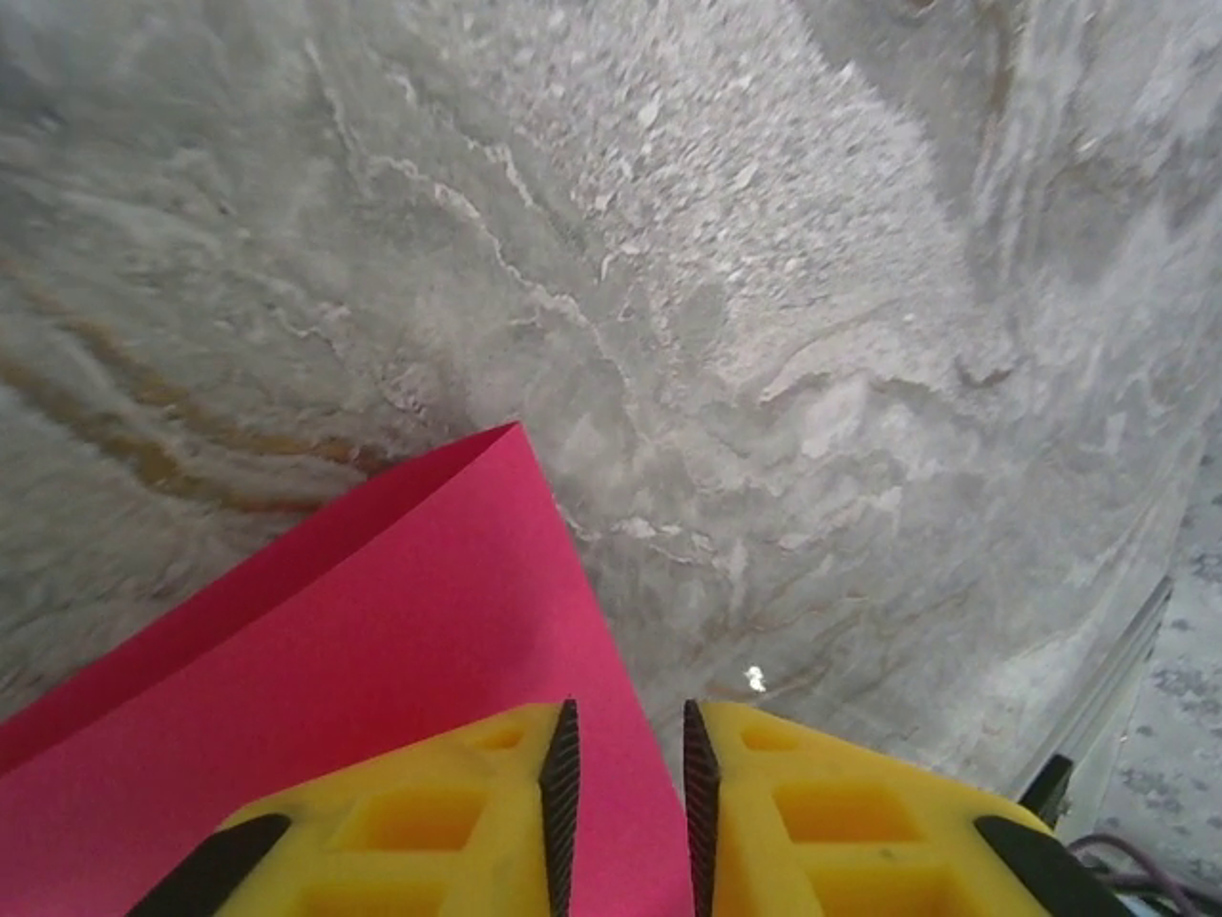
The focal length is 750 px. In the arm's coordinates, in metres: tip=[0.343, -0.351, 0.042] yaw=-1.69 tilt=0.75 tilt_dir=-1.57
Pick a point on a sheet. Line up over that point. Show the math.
Sheet: pixel (346, 669)
Spot straight below the gripper: (517, 656)
Offset right in the image ≈ -0.025 m
Offset up in the image ≈ 0.011 m
Image right, in the arm's axes = (cos(yaw), sin(yaw)) = (cos(-1.69), sin(-1.69)) = (-0.119, -0.993)
Image up, in the arm's axes = (-sin(yaw), cos(yaw)) = (0.993, -0.119)
Move = offset right * image right + offset up * image up = -0.025 * (-0.119, -0.993) + 0.011 * (0.993, -0.119) = (0.014, 0.024) m
Goal = tip + move = (0.343, -0.351) + (0.014, 0.024) = (0.357, -0.327) m
Distance to move = sqrt(0.014^2 + 0.024^2) = 0.028 m
Already lined up (within 0.02 m)? 0.028 >= 0.02, so no
